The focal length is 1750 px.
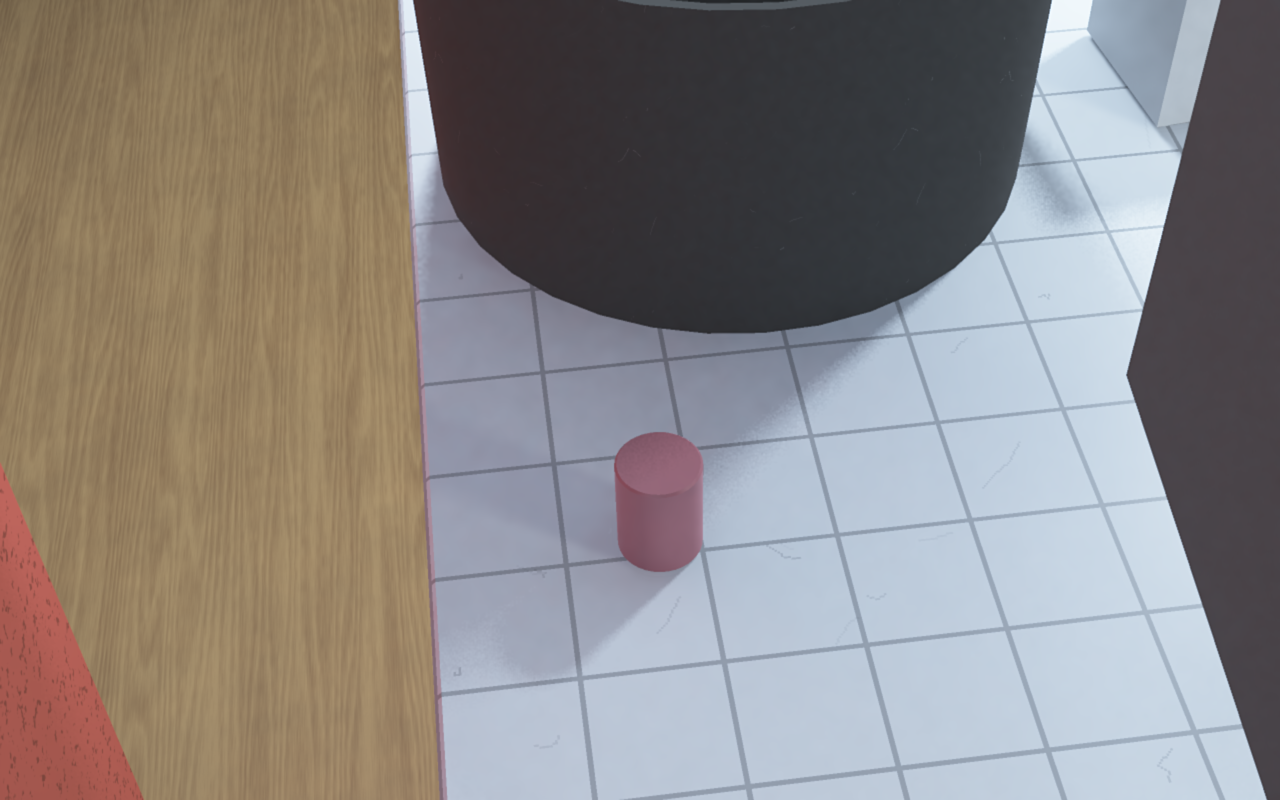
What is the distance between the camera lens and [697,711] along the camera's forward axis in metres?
0.429

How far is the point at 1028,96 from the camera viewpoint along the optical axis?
0.528 meters

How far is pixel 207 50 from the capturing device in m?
1.876

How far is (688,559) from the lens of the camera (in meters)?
0.459

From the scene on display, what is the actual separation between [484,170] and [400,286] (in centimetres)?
110.0

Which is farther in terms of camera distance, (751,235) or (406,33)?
(406,33)

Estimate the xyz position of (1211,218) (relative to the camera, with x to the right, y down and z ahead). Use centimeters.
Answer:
(11.0, -3.5, 33.8)

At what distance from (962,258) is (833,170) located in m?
0.080

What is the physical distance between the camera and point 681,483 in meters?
0.440

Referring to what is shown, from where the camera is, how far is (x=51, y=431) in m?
1.488

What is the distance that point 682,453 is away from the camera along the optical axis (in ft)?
1.467

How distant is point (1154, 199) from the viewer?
561 millimetres

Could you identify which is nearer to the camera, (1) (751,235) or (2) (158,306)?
(1) (751,235)

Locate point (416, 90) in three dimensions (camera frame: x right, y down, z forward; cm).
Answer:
(-7.8, -10.8, 61.1)

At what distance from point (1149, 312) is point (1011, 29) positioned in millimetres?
134

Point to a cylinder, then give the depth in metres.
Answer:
(659, 501), 0.439 metres

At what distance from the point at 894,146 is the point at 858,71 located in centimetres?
3.2

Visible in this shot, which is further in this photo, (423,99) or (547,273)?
(423,99)
